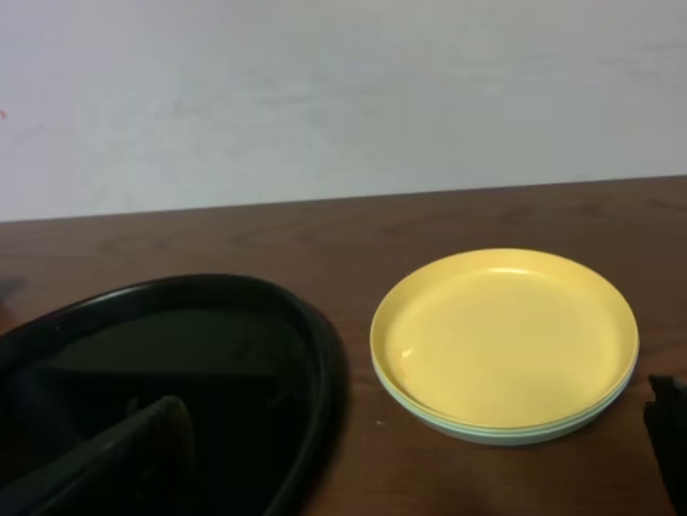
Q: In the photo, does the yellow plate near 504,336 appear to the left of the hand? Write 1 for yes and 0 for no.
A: 0
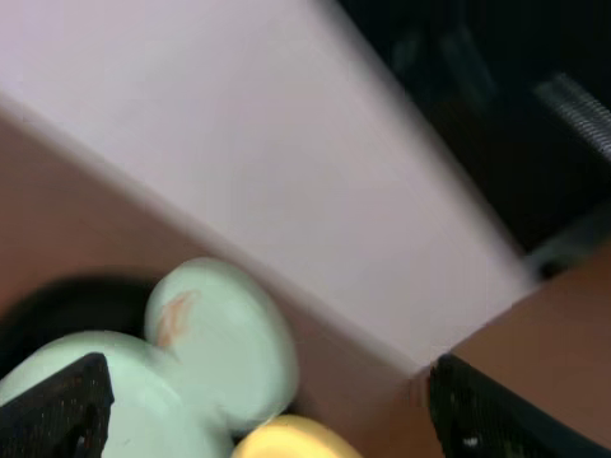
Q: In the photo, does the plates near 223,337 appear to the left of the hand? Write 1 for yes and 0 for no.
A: 1
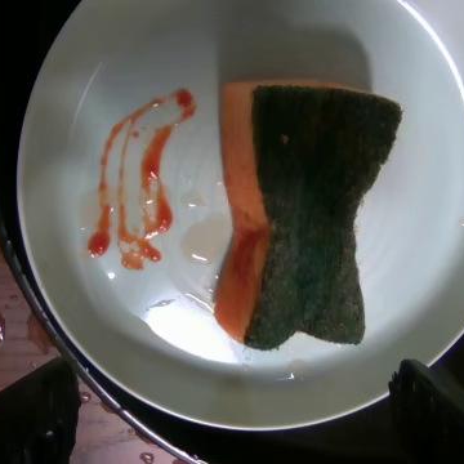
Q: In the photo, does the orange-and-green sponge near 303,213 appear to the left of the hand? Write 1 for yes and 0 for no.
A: 0
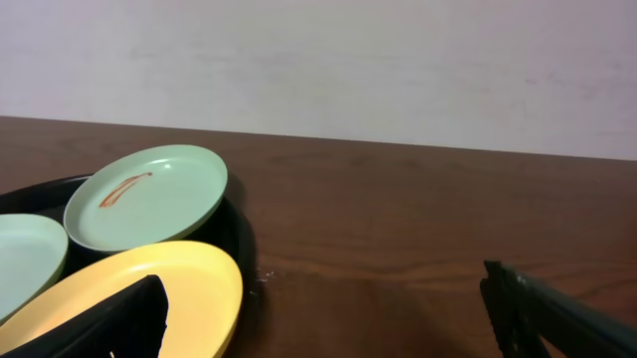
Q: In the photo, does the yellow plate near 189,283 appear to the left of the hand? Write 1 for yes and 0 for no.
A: 1
